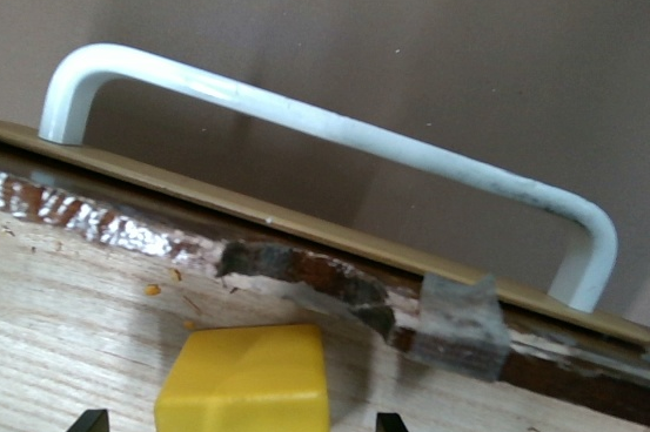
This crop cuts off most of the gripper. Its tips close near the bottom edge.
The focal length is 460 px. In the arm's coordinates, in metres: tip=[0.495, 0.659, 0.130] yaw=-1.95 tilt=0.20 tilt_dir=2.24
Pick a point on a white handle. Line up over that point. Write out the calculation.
White handle: pixel (94, 63)
Where the gripper would land: (246, 424)
Gap right in the image: about -0.036 m
Gap up in the image: about 0.120 m
Image right, in the arm's axes = (cos(yaw), sin(yaw)) = (cos(-1.95), sin(-1.95)) = (-0.370, -0.929)
Image up, in the arm's axes = (-sin(yaw), cos(yaw)) = (0.929, -0.370)
Move = gap right * image right + gap up * image up = -0.036 * (-0.370, -0.929) + 0.120 * (0.929, -0.370) = (0.125, -0.011) m
Target = tip + move = (0.495, 0.659) + (0.125, -0.011) = (0.620, 0.648) m
Distance to move = sqrt(0.125^2 + (-0.011)^2) = 0.125 m
Lined up already (within 0.02 m)? 0.125 >= 0.02, so no
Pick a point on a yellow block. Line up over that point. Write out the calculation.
Yellow block: pixel (241, 412)
Where the gripper would land: (246, 424)
Gap right in the image: about 0.004 m
Gap up in the image: about 0.025 m
Image right, in the arm's axes = (cos(yaw), sin(yaw)) = (cos(-1.95), sin(-1.95)) = (-0.370, -0.929)
Image up, in the arm's axes = (-sin(yaw), cos(yaw)) = (0.929, -0.370)
Move = gap right * image right + gap up * image up = 0.004 * (-0.370, -0.929) + 0.025 * (0.929, -0.370) = (0.022, -0.013) m
Target = tip + move = (0.495, 0.659) + (0.022, -0.013) = (0.517, 0.646) m
Distance to move = sqrt(0.022^2 + (-0.013)^2) = 0.026 m
Lined up already (within 0.02 m)? 0.026 >= 0.02, so no
